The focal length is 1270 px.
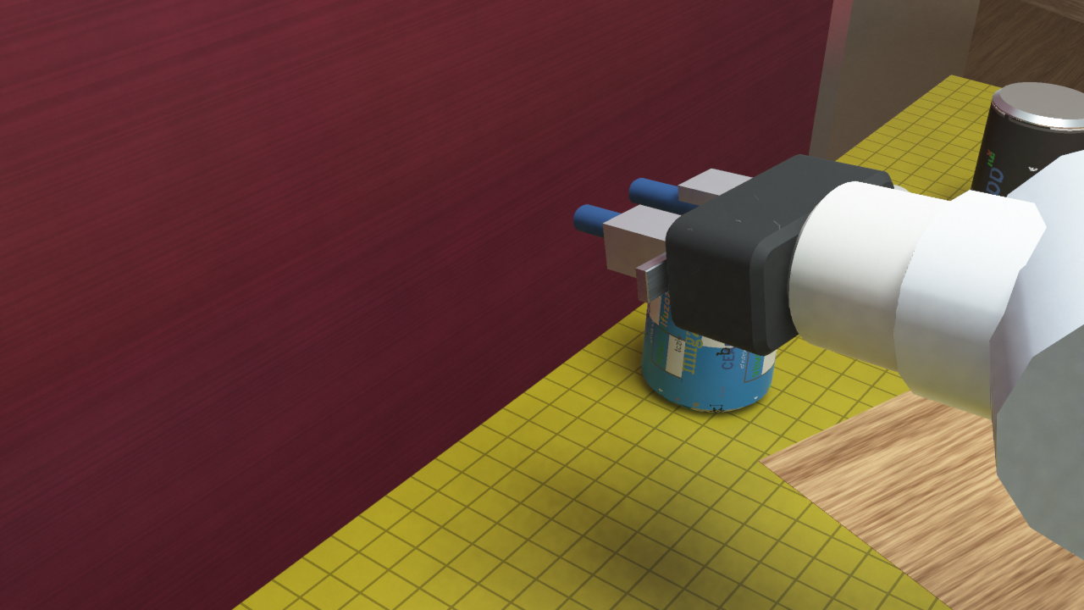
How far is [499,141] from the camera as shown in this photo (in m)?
0.877

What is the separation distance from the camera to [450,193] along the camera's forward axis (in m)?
0.851

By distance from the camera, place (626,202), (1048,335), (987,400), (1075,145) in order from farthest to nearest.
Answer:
1. (626,202)
2. (1075,145)
3. (987,400)
4. (1048,335)

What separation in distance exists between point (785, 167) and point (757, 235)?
0.225 feet

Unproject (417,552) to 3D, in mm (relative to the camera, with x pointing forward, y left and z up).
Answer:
(628, 61, -122)

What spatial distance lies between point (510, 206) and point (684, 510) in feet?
1.068

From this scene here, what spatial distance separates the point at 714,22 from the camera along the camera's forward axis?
107.6cm

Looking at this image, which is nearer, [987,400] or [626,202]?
[987,400]

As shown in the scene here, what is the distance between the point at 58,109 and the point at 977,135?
788 millimetres

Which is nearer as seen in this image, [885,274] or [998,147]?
[885,274]

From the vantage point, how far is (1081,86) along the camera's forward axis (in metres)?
3.179

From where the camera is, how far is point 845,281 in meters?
0.457

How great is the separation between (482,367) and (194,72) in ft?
1.264

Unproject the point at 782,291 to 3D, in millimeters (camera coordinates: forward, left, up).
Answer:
(478, -90, 5)

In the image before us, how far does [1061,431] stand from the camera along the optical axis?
14.84 inches

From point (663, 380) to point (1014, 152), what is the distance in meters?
0.320

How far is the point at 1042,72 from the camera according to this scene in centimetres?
325.5

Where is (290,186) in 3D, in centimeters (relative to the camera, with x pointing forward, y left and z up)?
(72.3, 14.3, 6.7)

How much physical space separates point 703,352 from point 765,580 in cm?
14.1

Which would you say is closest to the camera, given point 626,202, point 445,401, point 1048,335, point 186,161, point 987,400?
point 1048,335

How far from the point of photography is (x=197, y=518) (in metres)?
0.757

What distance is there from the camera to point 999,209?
0.434 m
